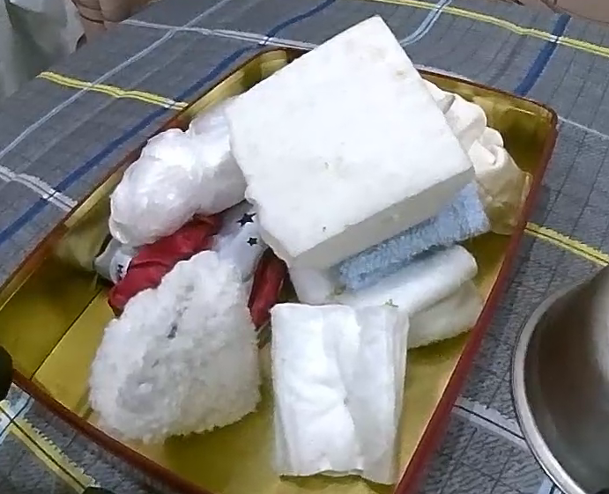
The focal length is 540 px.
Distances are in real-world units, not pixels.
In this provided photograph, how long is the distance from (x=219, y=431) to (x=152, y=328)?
0.179 ft

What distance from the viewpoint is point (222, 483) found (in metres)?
0.182

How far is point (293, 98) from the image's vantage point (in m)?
0.189

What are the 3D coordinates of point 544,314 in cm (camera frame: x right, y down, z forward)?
(10.4, 2.7, 21.8)

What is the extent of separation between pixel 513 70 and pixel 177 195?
0.885ft

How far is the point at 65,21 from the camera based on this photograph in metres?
0.767

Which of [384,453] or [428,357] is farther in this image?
[428,357]

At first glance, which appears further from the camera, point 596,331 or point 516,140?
point 516,140

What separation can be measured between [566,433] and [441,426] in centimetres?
6.4

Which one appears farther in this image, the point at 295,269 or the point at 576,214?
the point at 576,214

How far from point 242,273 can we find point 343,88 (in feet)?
0.280

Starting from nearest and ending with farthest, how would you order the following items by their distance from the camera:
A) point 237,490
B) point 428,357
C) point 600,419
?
1. point 600,419
2. point 237,490
3. point 428,357

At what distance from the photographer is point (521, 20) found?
1.328 feet

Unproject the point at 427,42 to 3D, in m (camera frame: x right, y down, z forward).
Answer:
(0.092, -0.162, 0.396)

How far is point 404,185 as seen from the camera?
16.7 cm

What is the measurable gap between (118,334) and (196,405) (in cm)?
3.9

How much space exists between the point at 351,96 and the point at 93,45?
41.4 centimetres

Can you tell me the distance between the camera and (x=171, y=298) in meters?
0.170

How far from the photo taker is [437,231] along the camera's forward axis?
0.192 m

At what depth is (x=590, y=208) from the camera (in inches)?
10.41

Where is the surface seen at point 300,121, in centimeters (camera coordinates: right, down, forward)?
(-0.2, -4.3, 18.5)

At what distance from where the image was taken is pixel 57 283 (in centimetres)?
22.7

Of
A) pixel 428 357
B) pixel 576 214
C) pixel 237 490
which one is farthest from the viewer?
pixel 576 214
